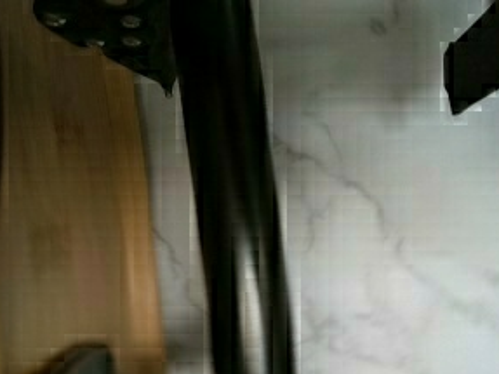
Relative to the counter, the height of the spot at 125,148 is 0.03 m.
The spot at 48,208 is 0.09 m above the counter.
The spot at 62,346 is 0.09 m above the counter.
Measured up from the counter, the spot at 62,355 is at 0.09 m.
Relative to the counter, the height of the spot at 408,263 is 0.00 m.
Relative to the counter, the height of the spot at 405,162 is 0.00 m.
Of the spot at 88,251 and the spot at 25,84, the spot at 25,84 is higher.
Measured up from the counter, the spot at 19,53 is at 0.10 m.
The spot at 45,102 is 0.08 m above the counter.
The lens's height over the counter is 0.22 m.
